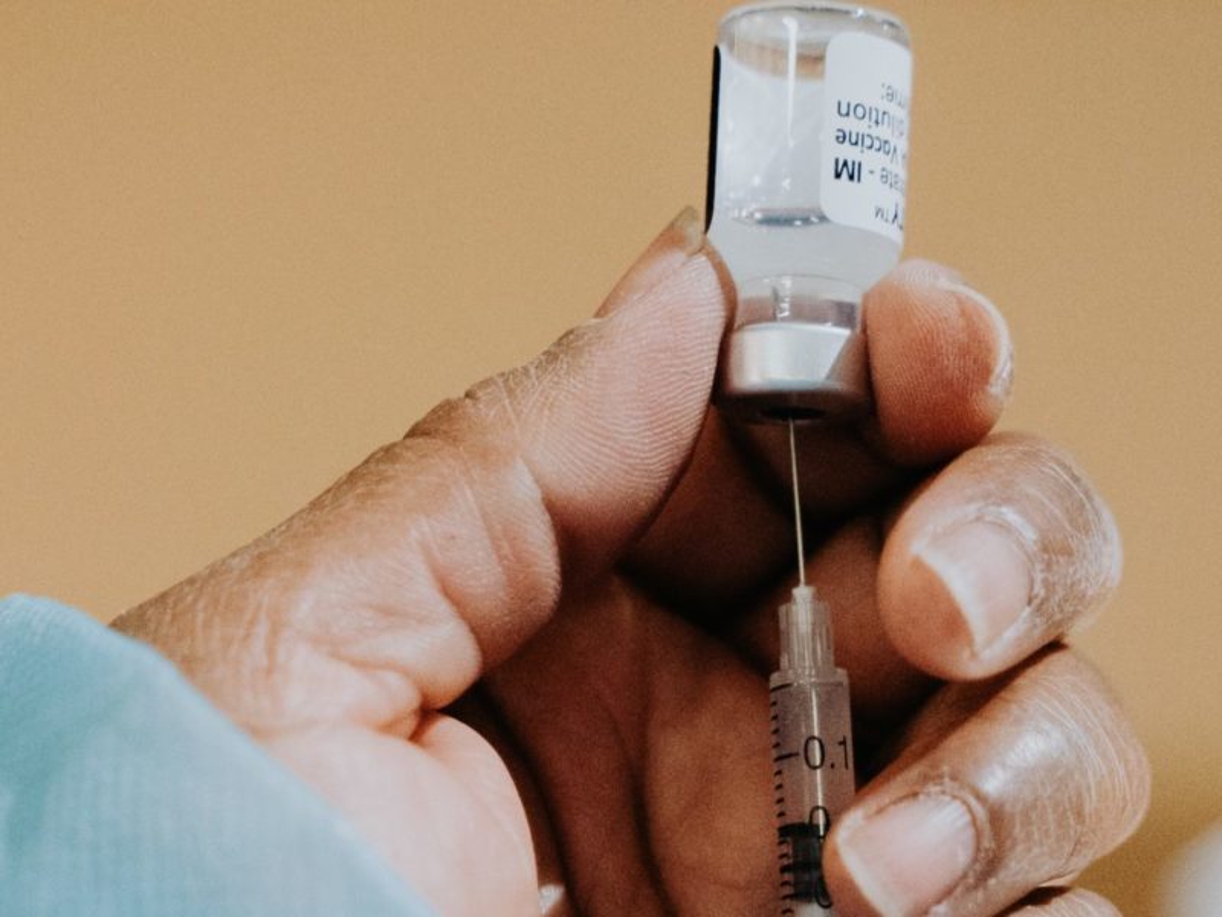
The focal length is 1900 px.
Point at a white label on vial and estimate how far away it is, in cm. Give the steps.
Pixel: (865, 133)
Edge pixels: (865, 35), (866, 230)
Apparent size = sqrt((866 - 865)^2 + (230 - 35)^2) = 195 px
Real size ≈ 1.7 cm
Depth = focal length * real size / apparent size = 1900 * 1.7 / 195 = 16.6 cm
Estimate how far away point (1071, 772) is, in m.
0.16
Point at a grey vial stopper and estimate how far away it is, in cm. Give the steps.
Pixel: (795, 372)
Edge pixels: (720, 370), (868, 373)
Apparent size = sqrt((868 - 720)^2 + (373 - 370)^2) = 148 px
Real size ≈ 1.3 cm
Depth = focal length * real size / apparent size = 1900 * 1.3 / 148 = 16.7 cm
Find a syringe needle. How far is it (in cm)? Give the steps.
Pixel: (798, 509)
Edge pixels: (790, 417), (804, 586)
Apparent size = sqrt((804 - 790)^2 + (586 - 417)^2) = 170 px
Real size ≈ 1.5 cm
Depth = focal length * real size / apparent size = 1900 * 1.5 / 170 = 16.8 cm
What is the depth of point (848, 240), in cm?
16.6
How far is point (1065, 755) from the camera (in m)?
0.16
